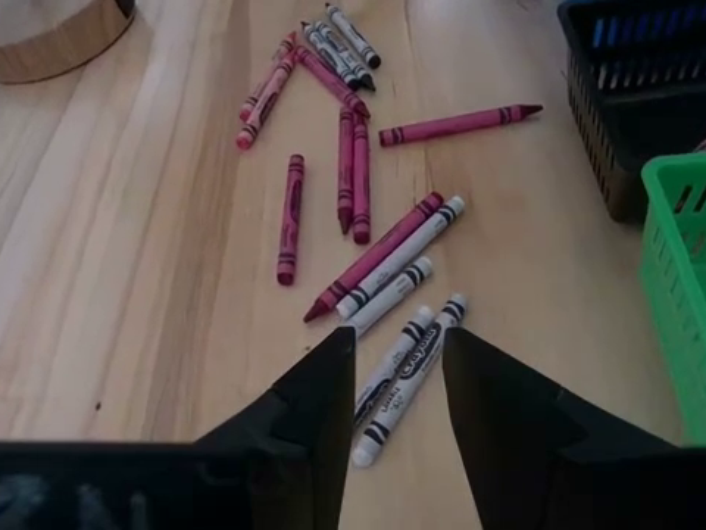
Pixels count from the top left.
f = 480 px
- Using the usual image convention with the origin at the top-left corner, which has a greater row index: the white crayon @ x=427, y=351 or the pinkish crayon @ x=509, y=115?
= the white crayon
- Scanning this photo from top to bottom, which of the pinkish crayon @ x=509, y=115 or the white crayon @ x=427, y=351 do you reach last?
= the white crayon
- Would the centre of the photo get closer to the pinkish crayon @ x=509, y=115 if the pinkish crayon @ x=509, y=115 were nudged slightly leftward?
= yes
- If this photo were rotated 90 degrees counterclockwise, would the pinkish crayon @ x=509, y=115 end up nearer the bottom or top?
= top
